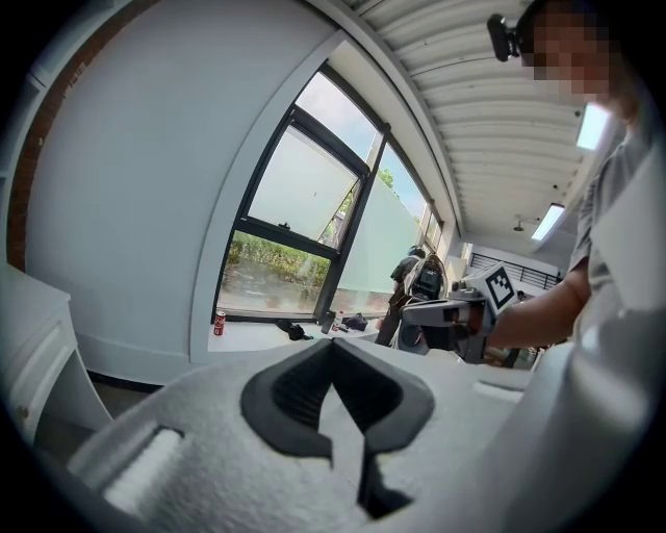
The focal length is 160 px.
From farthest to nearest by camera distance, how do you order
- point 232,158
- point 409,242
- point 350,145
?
1. point 409,242
2. point 350,145
3. point 232,158

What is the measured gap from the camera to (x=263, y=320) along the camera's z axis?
3.641ft

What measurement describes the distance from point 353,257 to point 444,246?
259.4 centimetres

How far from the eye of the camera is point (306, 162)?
3.512 feet

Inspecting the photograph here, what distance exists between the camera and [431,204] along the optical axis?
2452mm

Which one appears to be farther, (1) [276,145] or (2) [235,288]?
(2) [235,288]

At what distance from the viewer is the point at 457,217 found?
278.2cm

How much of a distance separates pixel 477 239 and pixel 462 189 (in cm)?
211.6

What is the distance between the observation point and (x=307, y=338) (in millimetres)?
1111

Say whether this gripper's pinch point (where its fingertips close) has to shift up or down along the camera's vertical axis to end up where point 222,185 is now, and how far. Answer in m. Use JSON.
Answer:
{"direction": "up", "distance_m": 0.371}

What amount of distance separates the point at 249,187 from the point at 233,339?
2.977 ft

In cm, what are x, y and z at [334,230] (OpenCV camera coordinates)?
(1.0, -29.3, 135.8)

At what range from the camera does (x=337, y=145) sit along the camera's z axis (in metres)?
1.068

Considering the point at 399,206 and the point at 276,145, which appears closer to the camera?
the point at 276,145

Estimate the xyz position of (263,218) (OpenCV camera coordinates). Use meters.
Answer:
(-0.473, -0.312, 0.995)

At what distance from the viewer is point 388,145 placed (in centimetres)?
153.0

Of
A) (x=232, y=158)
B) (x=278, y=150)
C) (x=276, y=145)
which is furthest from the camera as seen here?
(x=278, y=150)

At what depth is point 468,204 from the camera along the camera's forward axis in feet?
8.119

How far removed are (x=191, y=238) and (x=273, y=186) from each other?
0.660 metres

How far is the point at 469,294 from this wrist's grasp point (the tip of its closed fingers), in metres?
0.212

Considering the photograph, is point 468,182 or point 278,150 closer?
point 278,150

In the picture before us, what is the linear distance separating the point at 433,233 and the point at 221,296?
3668mm

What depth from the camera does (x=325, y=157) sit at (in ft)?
3.762

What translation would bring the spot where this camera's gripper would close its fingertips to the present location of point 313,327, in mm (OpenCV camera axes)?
(-186, 522, 1247)

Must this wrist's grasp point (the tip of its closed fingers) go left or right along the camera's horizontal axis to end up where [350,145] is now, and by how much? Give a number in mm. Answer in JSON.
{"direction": "right", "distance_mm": 145}

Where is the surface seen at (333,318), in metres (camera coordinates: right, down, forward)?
(0.001, 0.478, 1.339)

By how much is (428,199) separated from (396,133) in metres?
1.391
